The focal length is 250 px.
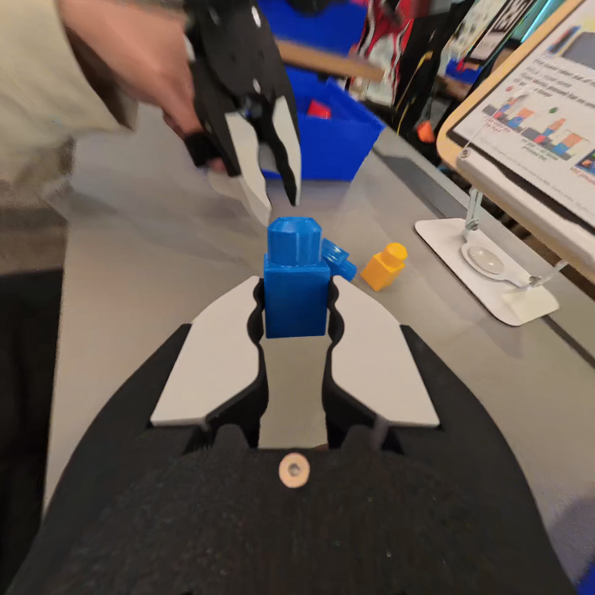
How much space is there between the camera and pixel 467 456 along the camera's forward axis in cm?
5.5

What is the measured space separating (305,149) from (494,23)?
1205 millimetres

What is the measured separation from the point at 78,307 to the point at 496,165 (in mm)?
486

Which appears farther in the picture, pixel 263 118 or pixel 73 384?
pixel 263 118

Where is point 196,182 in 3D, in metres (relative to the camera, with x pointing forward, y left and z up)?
(0.366, 0.149, 0.169)

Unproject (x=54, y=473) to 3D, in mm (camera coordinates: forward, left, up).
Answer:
(155, 151, -110)

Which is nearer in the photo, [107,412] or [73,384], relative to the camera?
[107,412]

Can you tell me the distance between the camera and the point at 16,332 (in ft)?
1.01

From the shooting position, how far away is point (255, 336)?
9.9 centimetres

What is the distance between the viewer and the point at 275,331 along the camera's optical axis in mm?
128

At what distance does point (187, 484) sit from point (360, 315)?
73 mm

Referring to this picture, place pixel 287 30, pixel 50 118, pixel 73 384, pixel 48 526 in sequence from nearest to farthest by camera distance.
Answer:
pixel 48 526
pixel 73 384
pixel 50 118
pixel 287 30

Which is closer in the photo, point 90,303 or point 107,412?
point 107,412

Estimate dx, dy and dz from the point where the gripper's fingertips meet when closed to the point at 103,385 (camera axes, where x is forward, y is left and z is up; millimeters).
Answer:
(46, 147, -76)

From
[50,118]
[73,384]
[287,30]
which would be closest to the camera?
[73,384]

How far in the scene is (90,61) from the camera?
0.20 metres

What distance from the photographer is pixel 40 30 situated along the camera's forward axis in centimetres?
16.9

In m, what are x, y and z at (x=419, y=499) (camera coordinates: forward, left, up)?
(0.045, -0.022, -0.037)

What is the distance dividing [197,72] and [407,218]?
40.2 cm

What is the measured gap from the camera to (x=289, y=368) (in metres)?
0.23

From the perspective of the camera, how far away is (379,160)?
1.951 ft

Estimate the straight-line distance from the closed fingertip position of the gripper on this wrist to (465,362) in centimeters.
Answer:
26.0

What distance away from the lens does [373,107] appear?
107.3 centimetres

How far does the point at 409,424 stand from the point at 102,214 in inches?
14.19

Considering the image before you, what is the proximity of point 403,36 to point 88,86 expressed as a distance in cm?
134.3

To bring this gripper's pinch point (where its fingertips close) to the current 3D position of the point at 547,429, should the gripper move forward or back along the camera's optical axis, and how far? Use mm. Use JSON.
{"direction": "forward", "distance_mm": 119}

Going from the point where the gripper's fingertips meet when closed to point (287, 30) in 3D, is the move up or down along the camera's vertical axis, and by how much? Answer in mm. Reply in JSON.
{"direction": "up", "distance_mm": 666}
